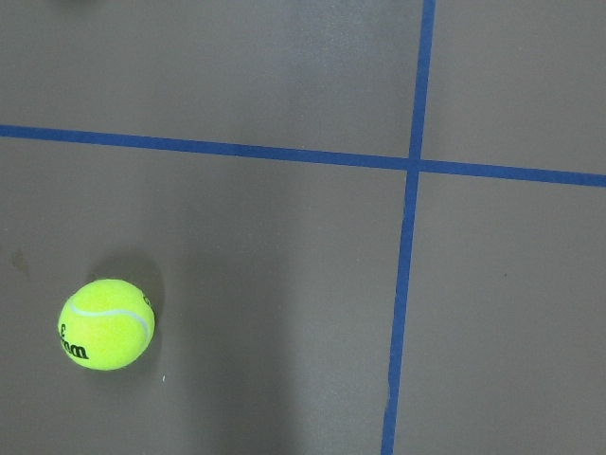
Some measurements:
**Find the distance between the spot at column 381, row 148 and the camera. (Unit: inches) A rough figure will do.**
14

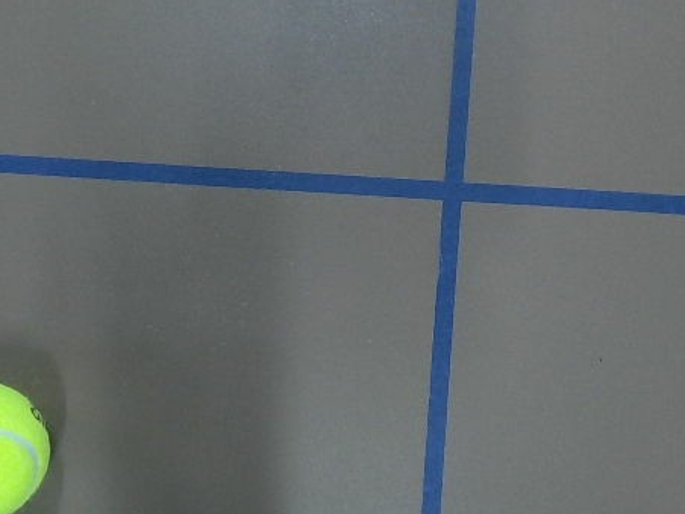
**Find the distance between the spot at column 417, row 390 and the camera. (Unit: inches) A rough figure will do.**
15

